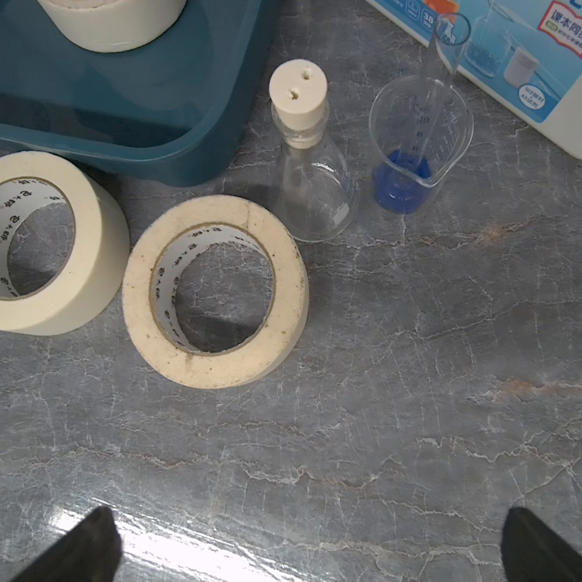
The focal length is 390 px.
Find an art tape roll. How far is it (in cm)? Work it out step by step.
Pixel: (211, 220)
Edge pixels: (201, 197), (228, 386)
Apparent span = √((228 − 201)² + (386 − 197)²) = 191 px
True span ≈ 11.6 cm
Distance = focal length × true span ÷ apparent span = 390 × 11.6 ÷ 191 = 23.7 cm
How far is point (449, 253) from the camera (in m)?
0.28
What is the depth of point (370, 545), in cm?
25.0
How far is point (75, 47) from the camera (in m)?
0.32
